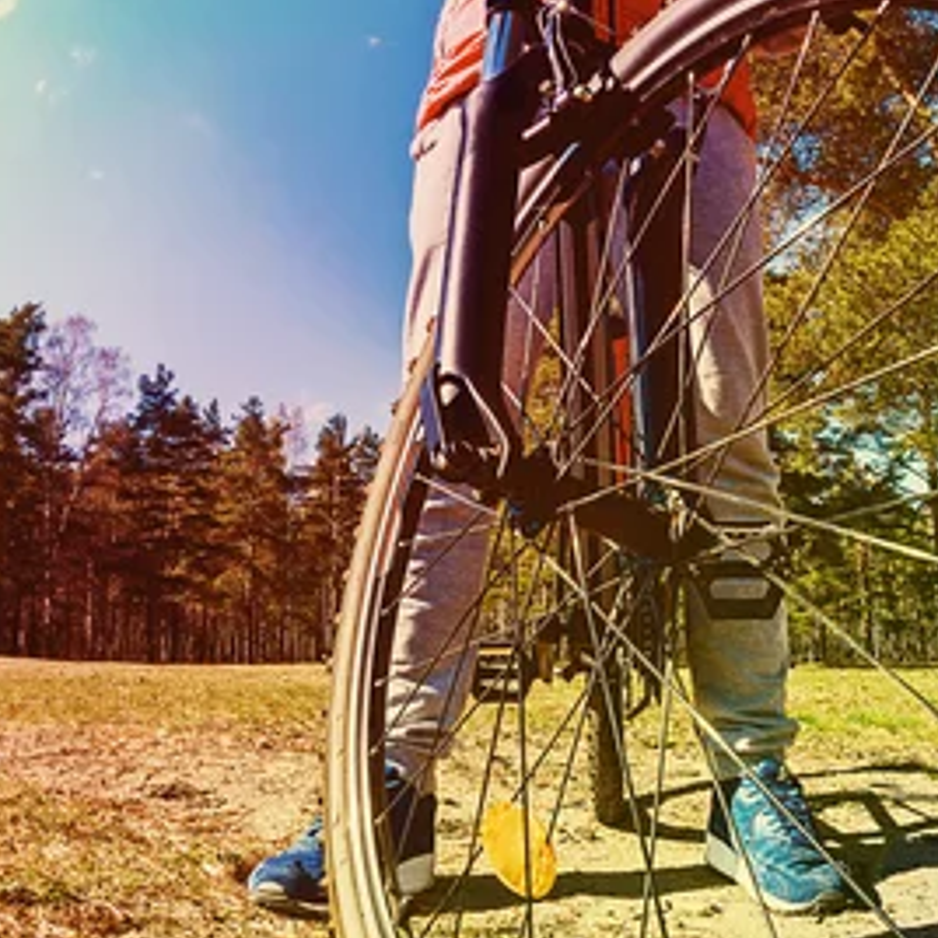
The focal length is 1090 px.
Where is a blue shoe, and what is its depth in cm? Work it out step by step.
Position in the image: (306, 855)
Opposite edges: (250, 897), (432, 820)
Span in pixels = √((432 - 250)² + (897 - 820)²) = 198 px
True span ≈ 21.1 cm
Distance = focal length · true span / span in pixels = 1090 · 21.1 / 198 = 116.2 cm
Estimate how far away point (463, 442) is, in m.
0.960
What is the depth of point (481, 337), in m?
0.959
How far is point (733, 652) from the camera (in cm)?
125.2
